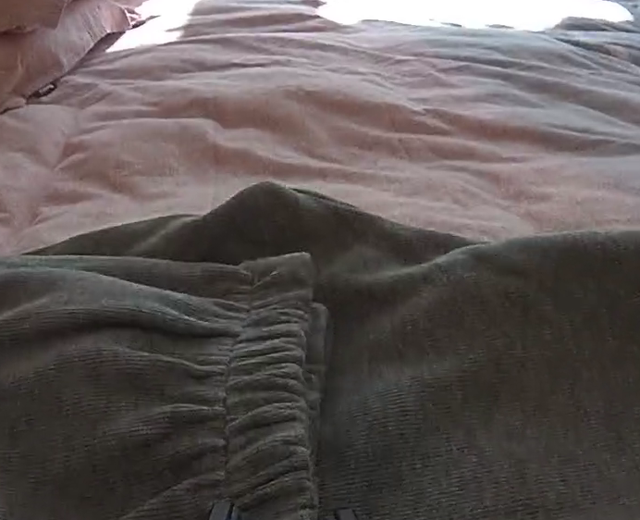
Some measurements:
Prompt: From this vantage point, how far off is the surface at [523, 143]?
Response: 0.498 m

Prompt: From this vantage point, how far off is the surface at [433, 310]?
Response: 0.232 m

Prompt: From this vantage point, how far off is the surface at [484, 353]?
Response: 0.221 m

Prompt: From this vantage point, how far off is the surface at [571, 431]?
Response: 0.196 m

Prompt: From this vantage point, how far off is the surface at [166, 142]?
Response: 0.498 m

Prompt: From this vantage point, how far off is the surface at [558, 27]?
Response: 0.976 m

